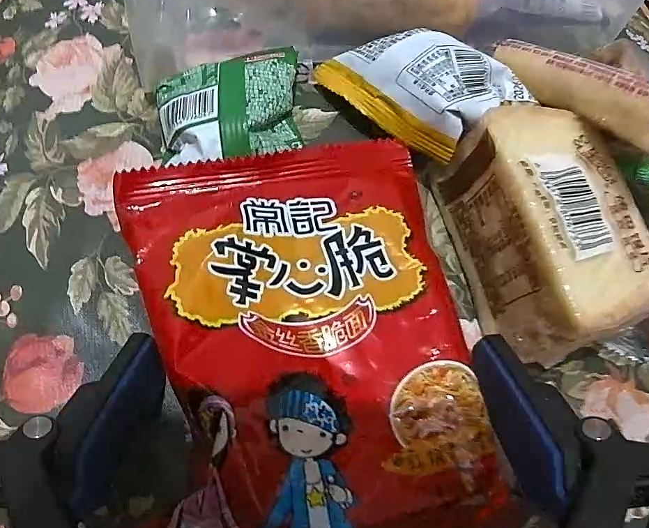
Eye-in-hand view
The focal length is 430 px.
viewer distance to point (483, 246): 123 mm
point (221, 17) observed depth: 132 mm
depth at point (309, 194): 115 mm
